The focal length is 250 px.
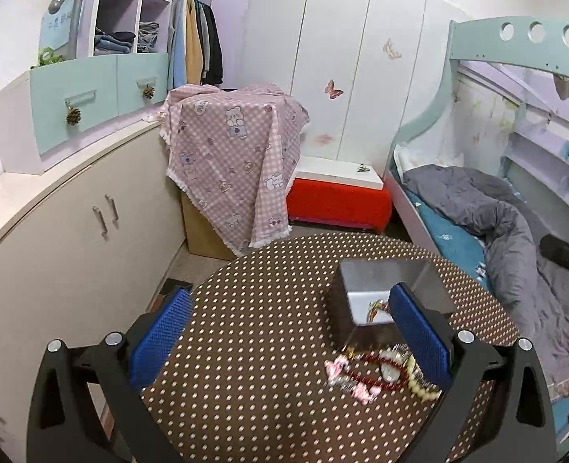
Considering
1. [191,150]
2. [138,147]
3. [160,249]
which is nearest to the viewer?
[138,147]

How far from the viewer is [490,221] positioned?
2.894 ft

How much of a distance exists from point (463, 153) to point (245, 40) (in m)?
1.787

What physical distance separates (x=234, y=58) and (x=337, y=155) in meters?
0.975

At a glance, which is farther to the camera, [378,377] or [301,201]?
[301,201]

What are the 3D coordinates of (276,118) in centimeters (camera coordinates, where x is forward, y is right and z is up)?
(85.5, -3.3, 42.1)

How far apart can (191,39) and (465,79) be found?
179.7 centimetres

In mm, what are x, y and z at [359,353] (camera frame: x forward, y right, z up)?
(260, 89, -148)

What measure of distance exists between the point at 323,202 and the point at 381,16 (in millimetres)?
1325

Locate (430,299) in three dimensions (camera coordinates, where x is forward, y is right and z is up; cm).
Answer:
(28.5, 19.9, -9.6)

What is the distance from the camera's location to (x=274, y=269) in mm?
360

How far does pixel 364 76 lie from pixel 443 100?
61.0 cm

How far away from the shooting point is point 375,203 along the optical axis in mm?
1458

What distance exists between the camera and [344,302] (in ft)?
0.830

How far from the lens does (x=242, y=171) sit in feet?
3.192

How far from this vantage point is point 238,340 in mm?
262

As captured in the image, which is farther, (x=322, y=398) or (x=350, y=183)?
(x=350, y=183)

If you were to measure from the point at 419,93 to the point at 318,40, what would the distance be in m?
0.767

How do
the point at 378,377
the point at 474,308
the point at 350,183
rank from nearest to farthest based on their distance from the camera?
the point at 378,377
the point at 474,308
the point at 350,183

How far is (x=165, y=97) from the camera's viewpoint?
90.0 cm

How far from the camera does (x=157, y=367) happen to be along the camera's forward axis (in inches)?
2.84

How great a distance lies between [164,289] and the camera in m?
1.101

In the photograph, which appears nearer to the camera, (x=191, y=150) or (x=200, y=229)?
(x=191, y=150)
